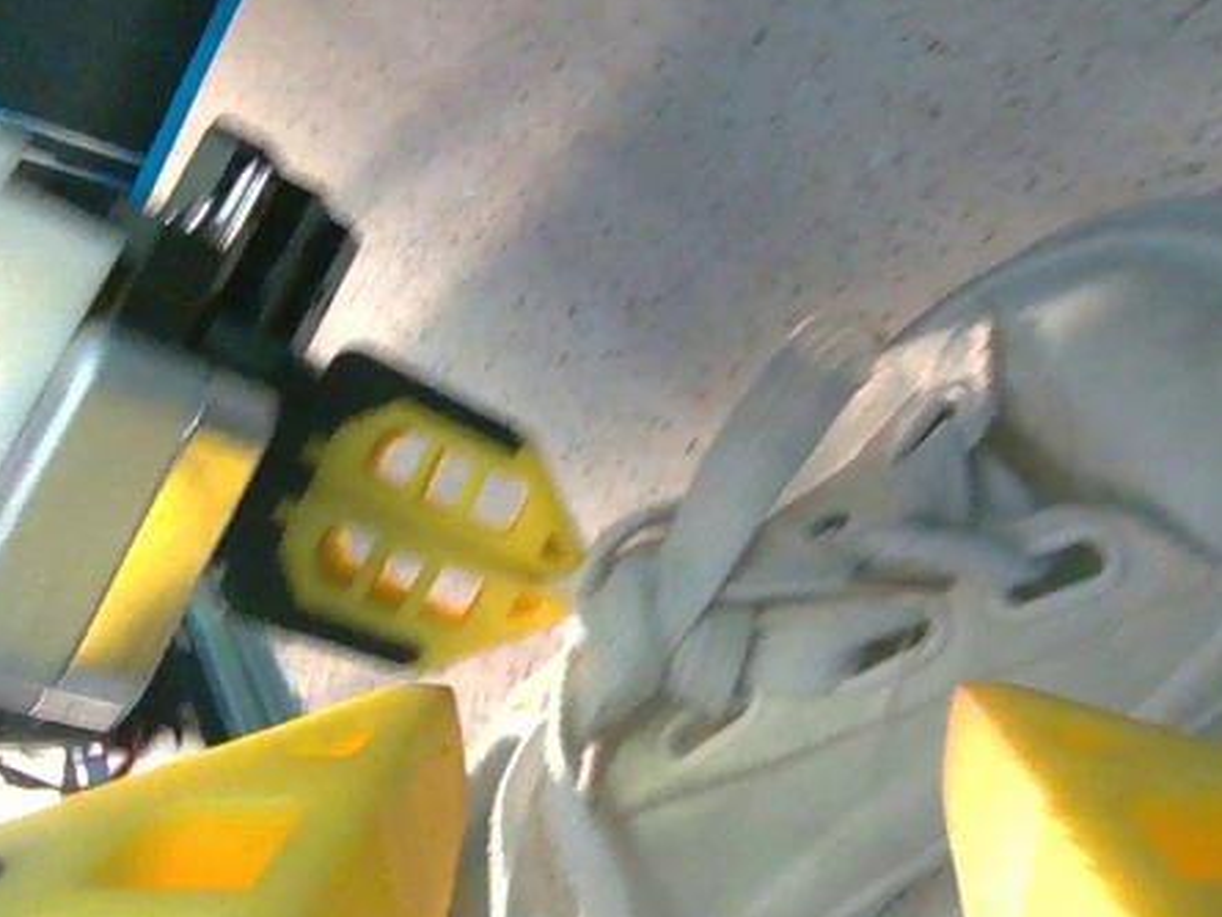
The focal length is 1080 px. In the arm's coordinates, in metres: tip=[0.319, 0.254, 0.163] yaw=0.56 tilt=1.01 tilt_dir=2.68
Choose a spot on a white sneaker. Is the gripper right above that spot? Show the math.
White sneaker: pixel (1143, 480)
Where the gripper would land: (1213, 726)
Offset right in the picture ≈ 0.010 m (measured in the arm's xy plane; from this camera angle, the point appears left of the landing spot)
Offset up in the picture ≈ 0.039 m
Picture right, in the arm's axes = (cos(yaw), sin(yaw)) = (cos(0.56), sin(0.56)) = (0.847, 0.531)
Picture up, in the arm's axes = (-sin(yaw), cos(yaw)) = (-0.531, 0.847)
Move = offset right × picture right + offset up × picture up = 0.010 × (0.847, 0.531) + 0.039 × (-0.531, 0.847) = (-0.012, 0.038) m
Target = tip + move = (0.319, 0.254) + (-0.012, 0.038) = (0.307, 0.292) m
Length of the move = √((-0.012)² + 0.038²) = 0.040 m
Lined up (within 0.02 m)? 0.040 ≥ 0.02, so no
